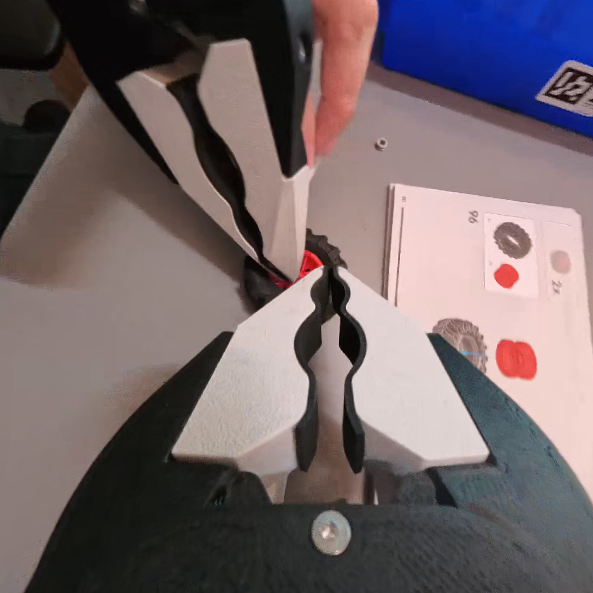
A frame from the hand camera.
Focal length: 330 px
- pixel (491, 243) distance from lens: 7.9 inches
- real distance pixel (416, 311) to pixel (491, 243): 2.7 inches
- more distant of pixel (416, 311) / pixel (58, 102): pixel (58, 102)
- pixel (419, 280) camera depth: 7.6 inches
- foreground pick, pixel (395, 40) vs pixel (248, 468): pixel (248, 468)
- pixel (49, 458) z distance from camera: 7.1 inches
- range pixel (58, 102) to pixel (248, 468): 14.2 inches
- Distance (pixel (49, 458), pixel (419, 280)): 8.5 inches
